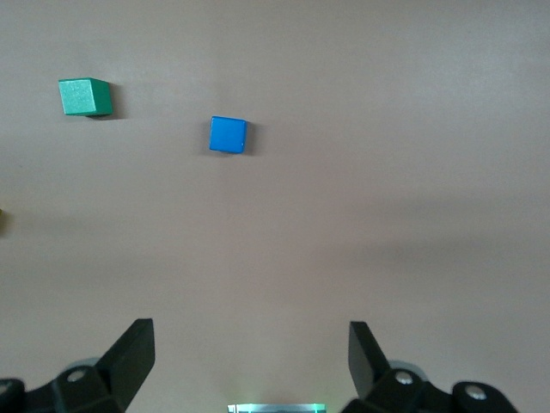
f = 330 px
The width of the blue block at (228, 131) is five centimetres.
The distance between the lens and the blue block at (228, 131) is fifty centimetres.
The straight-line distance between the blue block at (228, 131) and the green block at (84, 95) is twenty-two centimetres.
